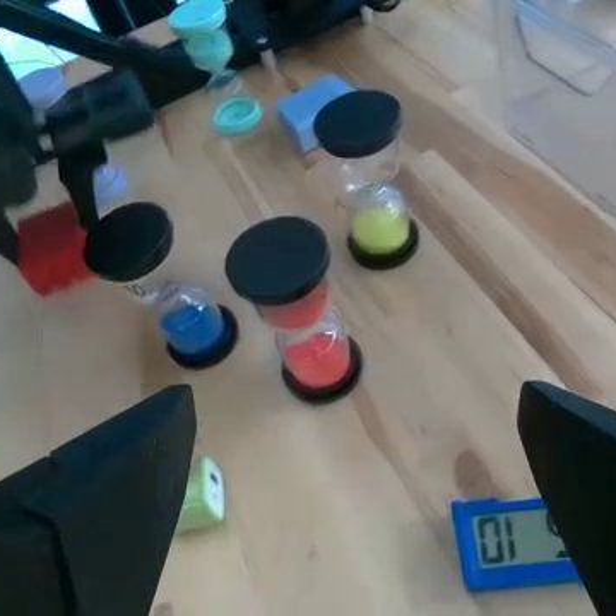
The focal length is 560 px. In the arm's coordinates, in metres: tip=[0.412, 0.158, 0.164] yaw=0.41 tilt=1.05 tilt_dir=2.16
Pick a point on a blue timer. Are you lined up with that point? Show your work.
Blue timer: pixel (509, 539)
Spot straight below the gripper: (458, 576)
Error right in the picture ≈ 0.023 m
Error up in the picture ≈ 0.013 m
Picture right, in the arm's axes = (cos(yaw), sin(yaw)) = (cos(0.41), sin(0.41)) = (0.917, 0.399)
Picture up, in the arm's axes = (-sin(yaw), cos(yaw)) = (-0.399, 0.917)
Move = error right · picture right + error up · picture up = 0.023 · (0.917, 0.399) + 0.013 · (-0.399, 0.917) = (0.016, 0.021) m
Target = tip + move = (0.412, 0.158) + (0.016, 0.021) = (0.428, 0.179) m
Distance to move = √(0.016² + 0.021²) = 0.026 m
Lined up (within 0.02 m)? 0.026 ≥ 0.02, so no
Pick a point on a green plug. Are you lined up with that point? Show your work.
Green plug: pixel (204, 493)
Spot straight below the gripper: (458, 576)
Error right in the picture ≈ -0.111 m
Error up in the picture ≈ 0.038 m
Picture right, in the arm's axes = (cos(yaw), sin(yaw)) = (cos(0.41), sin(0.41)) = (0.917, 0.399)
Picture up, in the arm's axes = (-sin(yaw), cos(yaw)) = (-0.399, 0.917)
Move = error right · picture right + error up · picture up = -0.111 · (0.917, 0.399) + 0.038 · (-0.399, 0.917) = (-0.117, -0.009) m
Target = tip + move = (0.412, 0.158) + (-0.117, -0.009) = (0.295, 0.149) m
Distance to move = √((-0.117)² + (-0.009)²) = 0.117 m
Lined up (within 0.02 m)? 0.117 ≥ 0.02, so no
